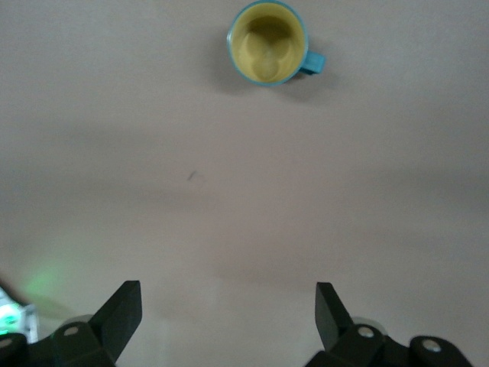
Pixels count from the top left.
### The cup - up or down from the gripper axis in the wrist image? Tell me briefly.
Up.

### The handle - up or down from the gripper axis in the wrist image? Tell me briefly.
Up.

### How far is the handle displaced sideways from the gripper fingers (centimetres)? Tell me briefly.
Around 8.5 centimeters to the right.

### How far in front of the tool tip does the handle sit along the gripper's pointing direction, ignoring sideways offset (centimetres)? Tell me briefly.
Something like 17.5 centimeters.

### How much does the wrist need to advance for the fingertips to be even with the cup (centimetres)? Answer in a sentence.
The cup is 25.0 centimeters ahead.

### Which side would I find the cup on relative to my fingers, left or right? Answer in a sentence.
I'd say right.

